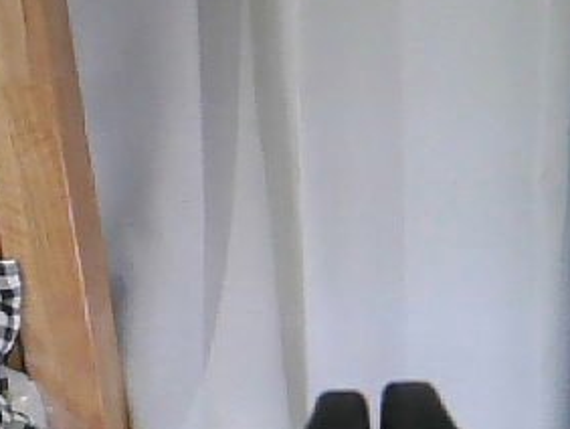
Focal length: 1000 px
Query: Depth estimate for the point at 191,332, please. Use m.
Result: 0.935 m from the camera.
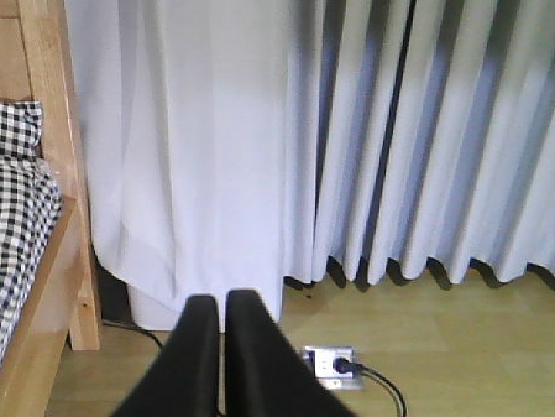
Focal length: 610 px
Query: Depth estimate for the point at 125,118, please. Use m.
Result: 1.161 m from the camera.
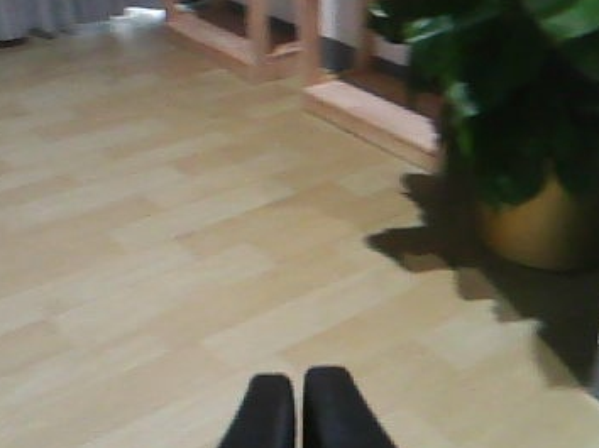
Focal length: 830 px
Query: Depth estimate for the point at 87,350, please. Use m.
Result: 1.603 m from the camera.
